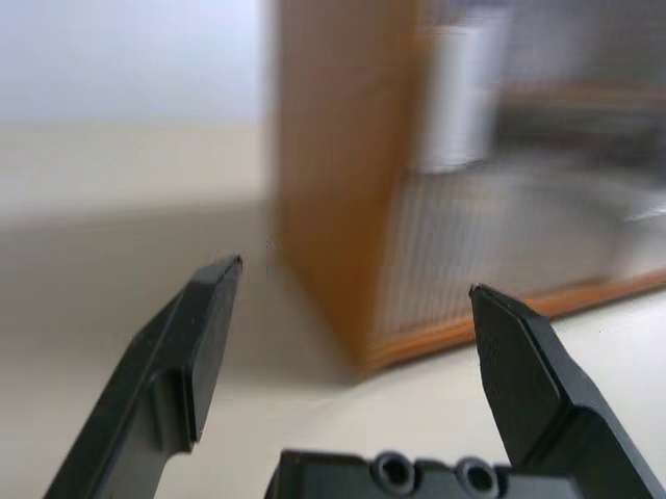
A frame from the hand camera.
- Point <446, 319> vs point <485, 473>: is the first one nearer the camera? Return a boolean.
- False
- point <538, 296> vs point <373, 361>, which is further away
- Point <538, 296>.
- Determine whether point <133, 356> or point <490, 392> is closer to the camera.
- Point <133, 356>.
- camera to point <577, 444> distance pls
- About 2.7 inches.
